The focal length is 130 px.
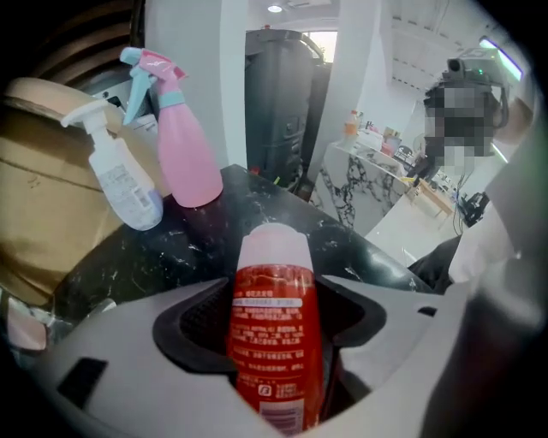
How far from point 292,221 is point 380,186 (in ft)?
2.171

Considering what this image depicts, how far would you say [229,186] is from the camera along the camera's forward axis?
0.214 meters

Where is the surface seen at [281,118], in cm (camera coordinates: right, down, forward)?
(4.2, -52.9, 59.7)

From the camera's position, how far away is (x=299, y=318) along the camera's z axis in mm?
58

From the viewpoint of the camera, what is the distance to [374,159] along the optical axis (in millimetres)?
808

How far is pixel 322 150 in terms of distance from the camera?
107.2 centimetres

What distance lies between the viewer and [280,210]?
7.33 inches

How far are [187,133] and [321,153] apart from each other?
1216 mm

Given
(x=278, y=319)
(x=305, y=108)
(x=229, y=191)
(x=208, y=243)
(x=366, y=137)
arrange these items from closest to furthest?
(x=278, y=319) < (x=208, y=243) < (x=229, y=191) < (x=305, y=108) < (x=366, y=137)

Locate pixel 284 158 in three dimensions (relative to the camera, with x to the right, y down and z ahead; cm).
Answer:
(7.4, -38.6, 81.4)

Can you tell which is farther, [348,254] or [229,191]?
[229,191]

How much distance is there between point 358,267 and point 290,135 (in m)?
0.820

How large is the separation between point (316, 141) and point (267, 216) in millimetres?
1184

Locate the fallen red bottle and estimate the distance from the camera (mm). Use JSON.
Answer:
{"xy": [275, 325], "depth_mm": 55}

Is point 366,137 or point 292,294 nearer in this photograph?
point 292,294

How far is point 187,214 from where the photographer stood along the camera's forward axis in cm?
16.9

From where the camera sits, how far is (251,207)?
0.608ft

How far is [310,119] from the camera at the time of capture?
1016 millimetres
